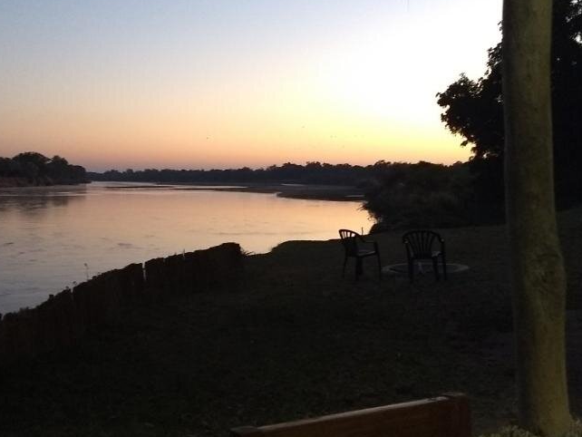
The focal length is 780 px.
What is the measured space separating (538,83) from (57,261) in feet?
51.8

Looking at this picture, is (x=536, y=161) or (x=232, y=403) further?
(x=232, y=403)

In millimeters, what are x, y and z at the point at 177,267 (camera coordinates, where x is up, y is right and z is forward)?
(-648, -1491, 10128)

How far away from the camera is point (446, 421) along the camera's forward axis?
1749mm

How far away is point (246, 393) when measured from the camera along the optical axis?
5575 millimetres

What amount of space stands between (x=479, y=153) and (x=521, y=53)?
880 inches

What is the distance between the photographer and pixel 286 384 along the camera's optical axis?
226 inches

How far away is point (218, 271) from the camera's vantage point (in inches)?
439

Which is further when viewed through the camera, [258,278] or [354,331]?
[258,278]

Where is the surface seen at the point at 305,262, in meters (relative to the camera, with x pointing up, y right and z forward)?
(-0.79, 0.26, 14.01)

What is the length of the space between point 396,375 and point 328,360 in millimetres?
709

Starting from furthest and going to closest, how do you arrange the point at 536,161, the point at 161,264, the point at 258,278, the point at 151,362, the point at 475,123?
the point at 475,123 > the point at 258,278 > the point at 161,264 > the point at 151,362 > the point at 536,161

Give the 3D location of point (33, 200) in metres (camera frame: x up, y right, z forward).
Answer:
(1.21, -17.60, 52.50)

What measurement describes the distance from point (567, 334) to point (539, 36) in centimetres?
435

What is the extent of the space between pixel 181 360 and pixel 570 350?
318 centimetres

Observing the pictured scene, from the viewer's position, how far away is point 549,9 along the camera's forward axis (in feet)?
9.95

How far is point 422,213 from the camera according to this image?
27593 mm

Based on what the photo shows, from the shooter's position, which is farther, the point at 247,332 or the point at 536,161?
the point at 247,332

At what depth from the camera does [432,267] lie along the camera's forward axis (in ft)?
36.4

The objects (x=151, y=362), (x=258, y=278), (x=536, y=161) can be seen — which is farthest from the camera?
(x=258, y=278)

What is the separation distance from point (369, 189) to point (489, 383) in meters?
35.4

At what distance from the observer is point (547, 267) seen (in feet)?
9.65

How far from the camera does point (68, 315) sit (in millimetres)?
7288
